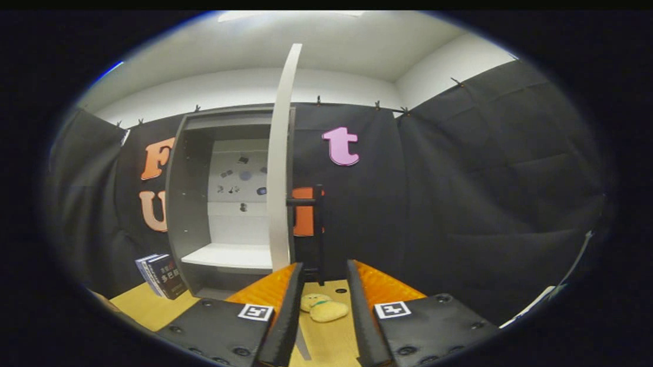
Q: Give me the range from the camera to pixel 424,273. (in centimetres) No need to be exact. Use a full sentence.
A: Along the camera's viewing axis, pixel 424,273 is 89 cm out.
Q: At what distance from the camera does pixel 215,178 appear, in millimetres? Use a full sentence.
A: Pixel 215,178 lies at roughly 856 mm from the camera.
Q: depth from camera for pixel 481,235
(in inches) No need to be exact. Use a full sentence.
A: Pixel 481,235 is at a depth of 26 in.
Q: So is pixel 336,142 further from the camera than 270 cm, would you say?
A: no
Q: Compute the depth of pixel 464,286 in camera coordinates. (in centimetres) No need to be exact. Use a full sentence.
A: The z-distance from the camera to pixel 464,286 is 65 cm.
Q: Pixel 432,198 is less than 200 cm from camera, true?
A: yes
